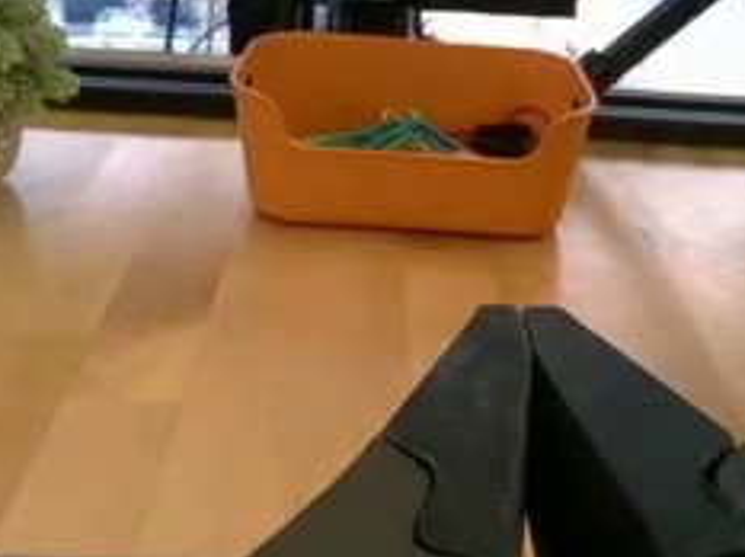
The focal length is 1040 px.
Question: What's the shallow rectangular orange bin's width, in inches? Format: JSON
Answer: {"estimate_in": 7.3}

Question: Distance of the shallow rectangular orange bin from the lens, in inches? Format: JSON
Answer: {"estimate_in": 26.9}

